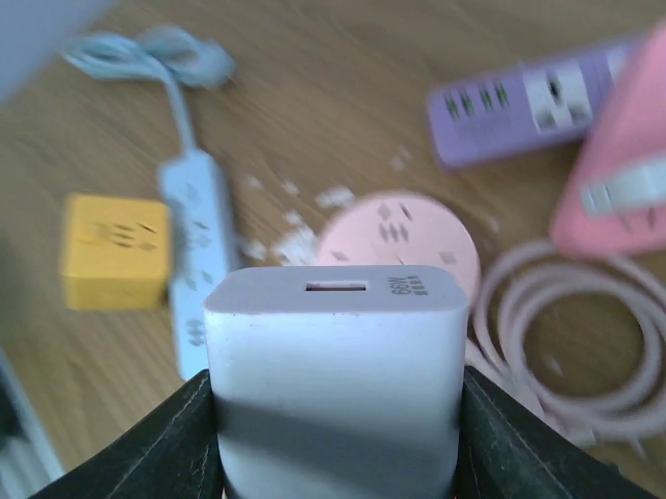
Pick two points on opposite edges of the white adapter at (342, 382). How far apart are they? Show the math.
Actual span ≈ 4.7 cm
Edges: (211, 382), (461, 382)
Apparent span = 461 − 211 = 250 px
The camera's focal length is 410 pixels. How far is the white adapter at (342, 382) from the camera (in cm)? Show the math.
Distance = focal length × actual span / apparent span = 410 × 4.7 / 250 = 7.7 cm
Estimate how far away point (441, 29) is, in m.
0.34
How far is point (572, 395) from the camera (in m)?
0.22
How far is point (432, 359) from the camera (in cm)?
7.2
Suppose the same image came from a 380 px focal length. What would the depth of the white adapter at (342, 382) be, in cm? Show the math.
Distance = focal length × actual span / apparent span = 380 × 4.7 / 250 = 7.1 cm
